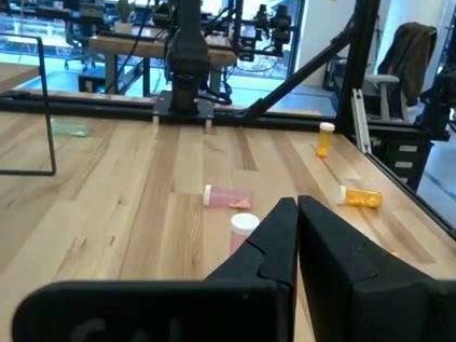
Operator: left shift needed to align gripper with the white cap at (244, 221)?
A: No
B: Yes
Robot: B
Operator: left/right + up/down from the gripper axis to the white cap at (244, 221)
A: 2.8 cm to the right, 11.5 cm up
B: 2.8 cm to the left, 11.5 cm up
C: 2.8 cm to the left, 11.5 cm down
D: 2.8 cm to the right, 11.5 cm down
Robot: C
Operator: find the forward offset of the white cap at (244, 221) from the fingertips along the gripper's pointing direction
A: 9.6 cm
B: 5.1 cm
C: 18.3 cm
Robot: C
